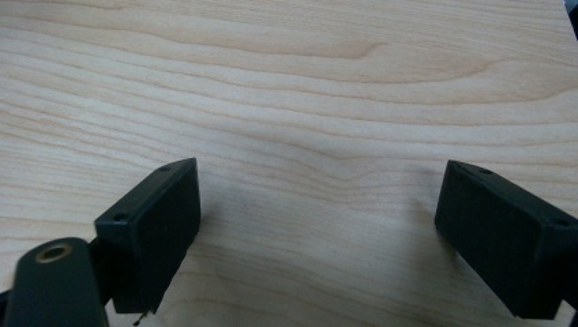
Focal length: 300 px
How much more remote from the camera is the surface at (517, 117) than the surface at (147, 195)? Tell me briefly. Something like 6.0 centimetres.
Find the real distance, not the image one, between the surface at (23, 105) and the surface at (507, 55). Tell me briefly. Somewhere around 22.5 centimetres.
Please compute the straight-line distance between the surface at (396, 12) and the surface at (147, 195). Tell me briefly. roughly 15.2 centimetres
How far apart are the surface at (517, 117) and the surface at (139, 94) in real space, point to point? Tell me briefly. roughly 16.7 centimetres
